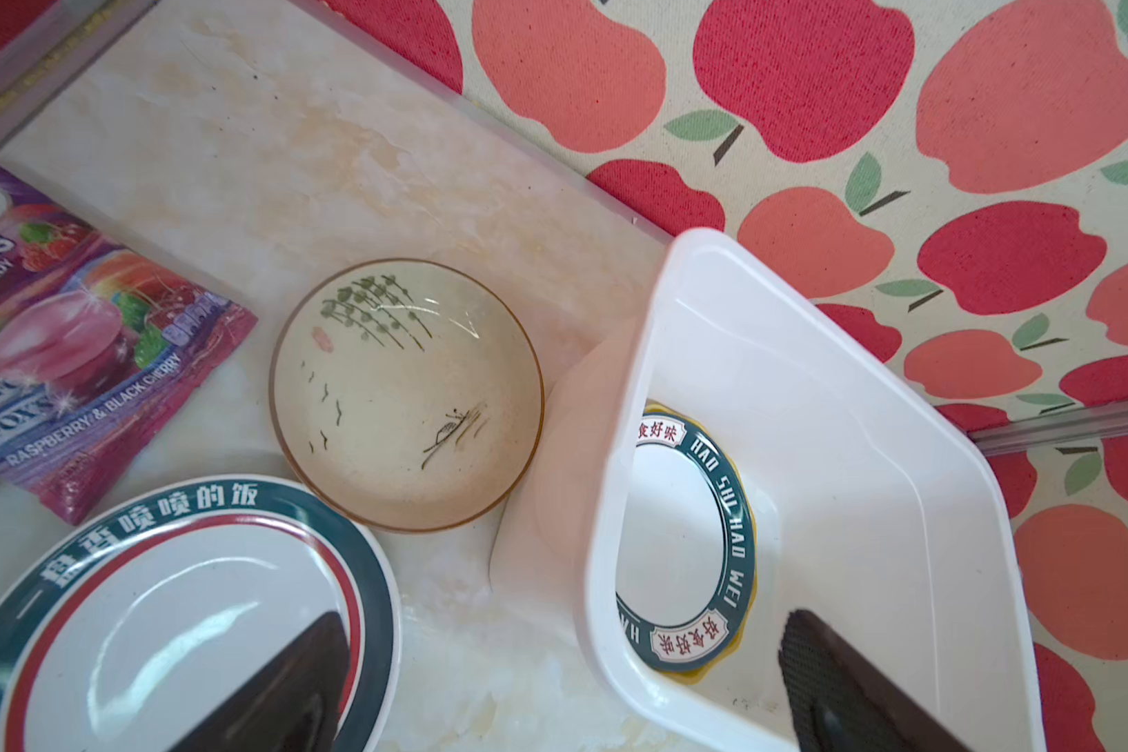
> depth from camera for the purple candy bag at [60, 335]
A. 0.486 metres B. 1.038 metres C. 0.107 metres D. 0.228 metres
D.
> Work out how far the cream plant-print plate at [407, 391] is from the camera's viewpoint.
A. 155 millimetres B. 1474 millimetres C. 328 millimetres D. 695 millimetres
C.
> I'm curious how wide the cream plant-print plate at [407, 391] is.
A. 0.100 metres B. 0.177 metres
B.
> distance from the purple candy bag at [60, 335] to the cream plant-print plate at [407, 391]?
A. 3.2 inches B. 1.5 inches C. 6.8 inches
C.
